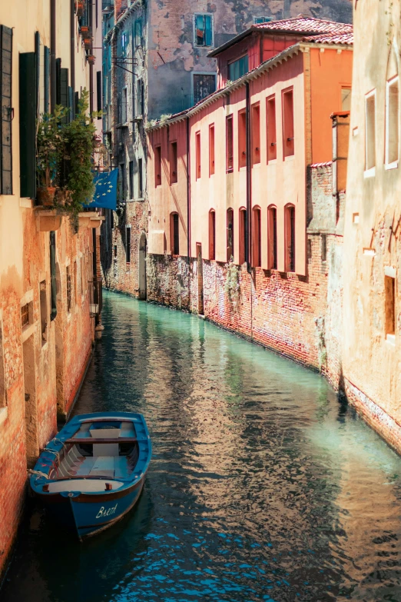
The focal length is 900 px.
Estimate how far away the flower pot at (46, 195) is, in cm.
1101.6
